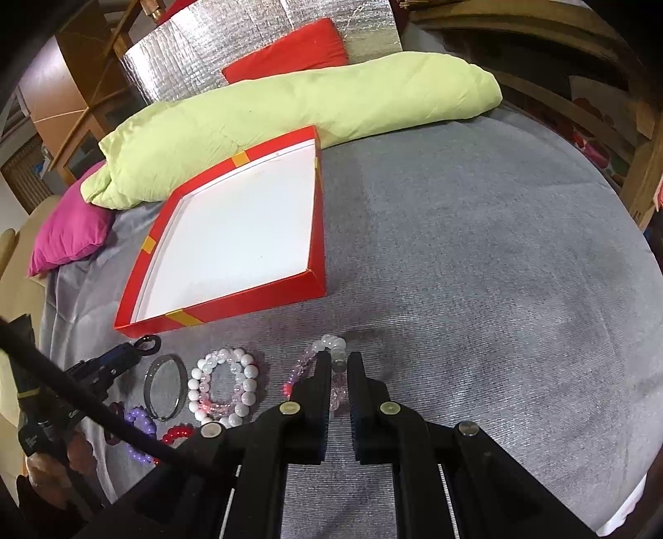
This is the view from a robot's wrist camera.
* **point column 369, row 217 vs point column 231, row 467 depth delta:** 7 inches.
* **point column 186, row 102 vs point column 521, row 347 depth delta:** 7 inches.
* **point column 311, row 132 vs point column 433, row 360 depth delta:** 7 inches.
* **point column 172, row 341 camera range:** 8 inches.
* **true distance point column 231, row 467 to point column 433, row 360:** 5 inches.
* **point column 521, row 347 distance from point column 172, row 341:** 11 inches.
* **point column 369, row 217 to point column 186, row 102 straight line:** 16 inches.
